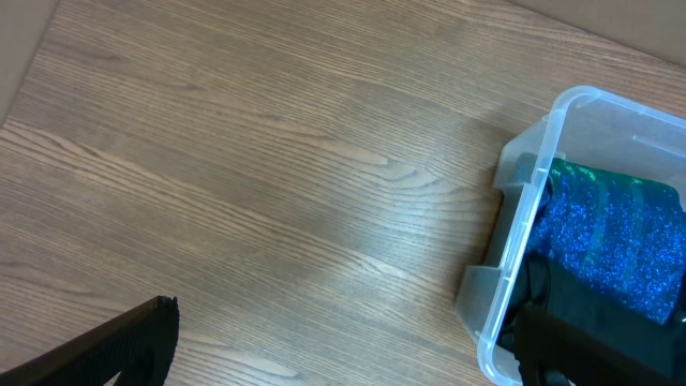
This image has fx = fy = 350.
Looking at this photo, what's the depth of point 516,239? 301 mm
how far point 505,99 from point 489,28 97 mm
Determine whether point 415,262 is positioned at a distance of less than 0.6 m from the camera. Yep
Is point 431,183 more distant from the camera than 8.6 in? Yep
